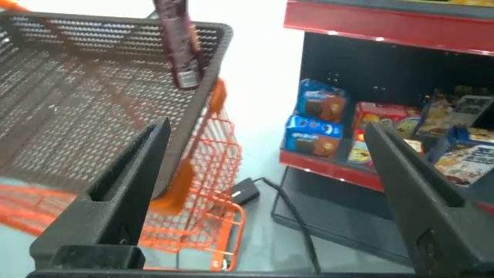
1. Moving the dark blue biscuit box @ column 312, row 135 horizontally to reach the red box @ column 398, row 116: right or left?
Right.
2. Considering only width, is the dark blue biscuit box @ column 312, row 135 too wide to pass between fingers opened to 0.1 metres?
Yes.
